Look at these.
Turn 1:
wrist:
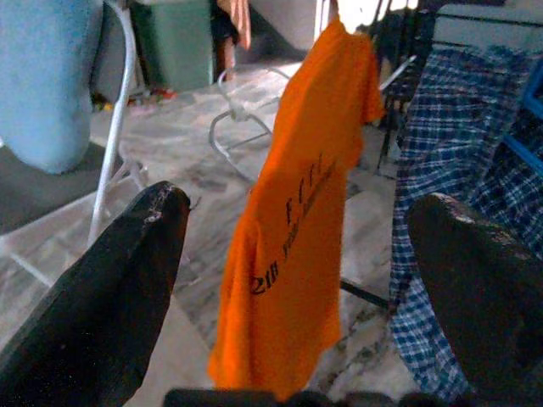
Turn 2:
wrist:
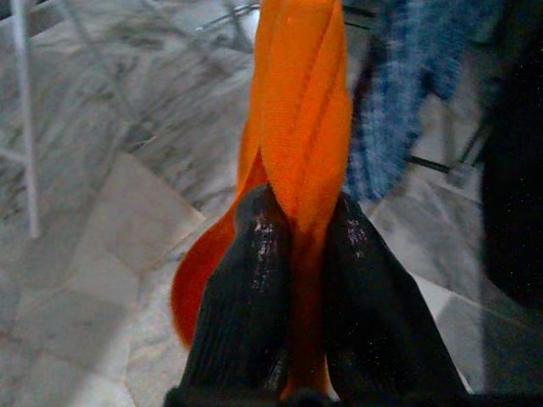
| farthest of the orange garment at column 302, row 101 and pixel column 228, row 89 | pixel column 228, row 89 |
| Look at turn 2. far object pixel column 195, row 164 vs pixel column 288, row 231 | pixel column 195, row 164 |
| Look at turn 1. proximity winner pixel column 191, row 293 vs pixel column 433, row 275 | pixel column 433, row 275 |
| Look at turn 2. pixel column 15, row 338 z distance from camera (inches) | 27.9 |
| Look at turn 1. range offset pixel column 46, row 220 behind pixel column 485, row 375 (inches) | 24.1 |
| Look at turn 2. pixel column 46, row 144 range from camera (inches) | 38.3 |
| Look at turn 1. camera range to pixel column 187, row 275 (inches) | 42.3 |
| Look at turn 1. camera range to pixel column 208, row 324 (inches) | 37.2 |
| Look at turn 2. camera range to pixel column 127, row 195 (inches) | 35.4 |
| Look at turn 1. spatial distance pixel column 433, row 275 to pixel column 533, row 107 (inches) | 12.4 |
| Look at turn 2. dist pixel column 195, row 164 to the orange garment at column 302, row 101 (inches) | 36.4 |
